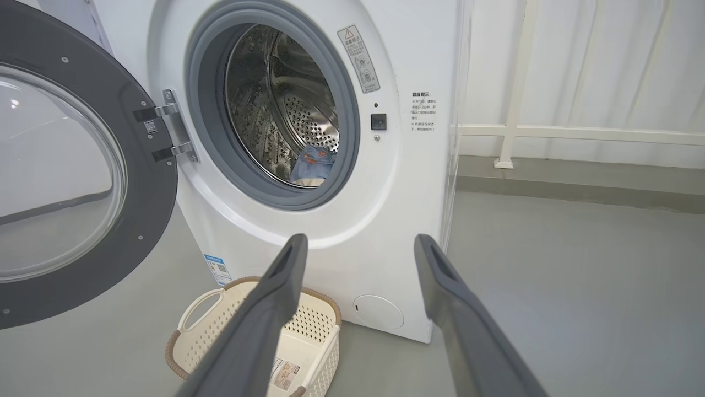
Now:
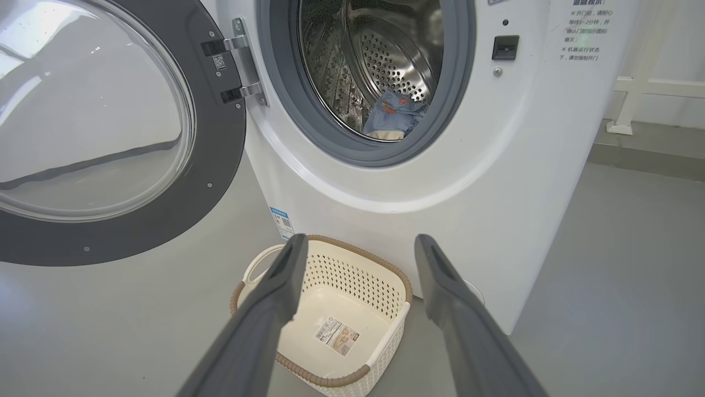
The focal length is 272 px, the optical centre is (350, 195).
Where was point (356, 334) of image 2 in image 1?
[296, 367]
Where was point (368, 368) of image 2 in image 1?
[303, 389]
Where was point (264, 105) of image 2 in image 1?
[195, 160]
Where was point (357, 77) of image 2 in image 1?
[284, 132]
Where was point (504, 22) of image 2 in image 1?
[375, 104]
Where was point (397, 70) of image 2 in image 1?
[319, 126]
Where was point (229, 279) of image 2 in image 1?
[161, 335]
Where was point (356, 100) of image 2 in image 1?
[284, 152]
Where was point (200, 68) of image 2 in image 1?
[132, 132]
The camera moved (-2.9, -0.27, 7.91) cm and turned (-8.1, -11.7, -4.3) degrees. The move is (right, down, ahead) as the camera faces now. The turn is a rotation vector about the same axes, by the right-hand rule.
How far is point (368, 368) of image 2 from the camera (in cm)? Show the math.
Match in image 1: (303, 389)
Lens distortion: small
With the camera's turn undone = (303, 389) rotated by (8.1, 11.7, 4.3) degrees = (349, 332)
Shift in y = 332 - 368 = -36 px
Pixels from centre = 332 - 195 = 137 px
Depth = (focal length * move down - pixels from centre * move ahead) / shift = (272 * (-0.27) - 137 * 7.91) / (-36) = (-73.44 - 1083.67) / (-36) = -1157.11 / (-36) = 32.1 cm
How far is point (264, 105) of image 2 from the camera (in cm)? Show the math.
Match in image 1: (195, 160)
Lens distortion: small
With the camera's turn undone = (195, 160) rotated by (8.1, 11.7, 4.3) degrees = (263, 116)
Shift in y = 116 - 105 = 11 px
Pixels from centre = 116 - 195 = -79 px
Depth = (focal length * move down - pixels from centre * move ahead) / shift = (272 * (-0.27) - (-79) * 7.91) / 11 = (-73.44 - (-624.89)) / 11 = 551.45 / 11 = 50.1 cm
